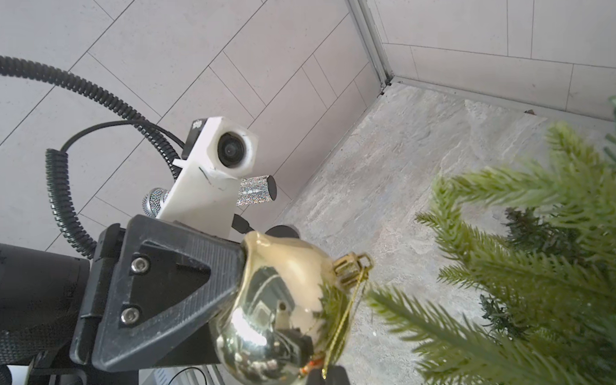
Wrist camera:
Along the camera's viewing axis, the spot at pixel (55, 14) is 464 millimeters out.
In the real scene, the spot at pixel (154, 272) and the spot at pixel (255, 3) are separated by 567 millimeters, point to point.
The Euclidean distance from the spot at pixel (236, 321) to the spot at pixel (534, 102) measures 624 millimeters.
The distance from the camera to the spot at pixel (255, 3) is 586 millimeters.
The camera sees the spot at pixel (236, 321) at a depth of 114 millimeters.
The estimated depth of the spot at pixel (145, 33) from the camera is 523 millimeters.
